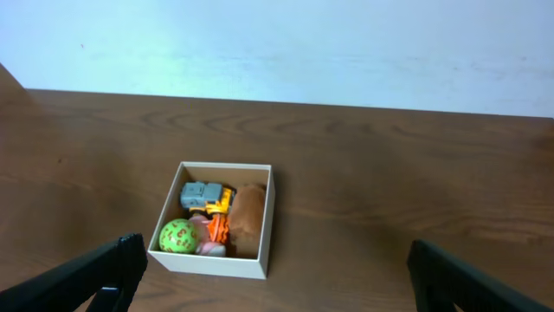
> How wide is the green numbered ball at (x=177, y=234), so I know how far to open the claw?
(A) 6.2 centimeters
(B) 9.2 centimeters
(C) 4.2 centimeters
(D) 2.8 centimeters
(A)
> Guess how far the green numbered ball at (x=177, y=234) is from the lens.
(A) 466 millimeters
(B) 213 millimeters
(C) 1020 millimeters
(A)
